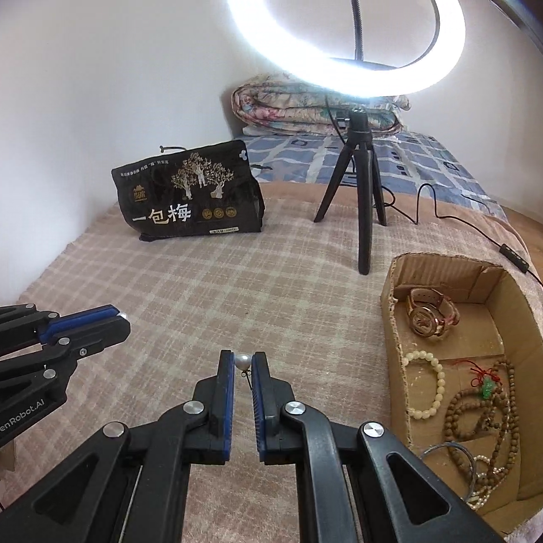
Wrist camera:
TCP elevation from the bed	9.8 cm
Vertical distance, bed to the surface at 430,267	5.2 cm
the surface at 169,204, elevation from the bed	6.1 cm
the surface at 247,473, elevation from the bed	0.0 cm
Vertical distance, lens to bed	21.3 cm
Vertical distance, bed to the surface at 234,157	12.0 cm
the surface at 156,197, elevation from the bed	7.7 cm
